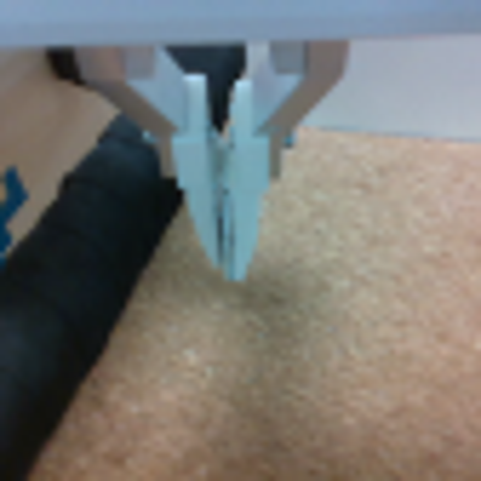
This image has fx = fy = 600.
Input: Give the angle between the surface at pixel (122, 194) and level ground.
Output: 55°
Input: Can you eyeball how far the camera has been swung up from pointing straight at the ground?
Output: 44°
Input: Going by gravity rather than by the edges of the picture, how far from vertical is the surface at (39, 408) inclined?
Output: 5°
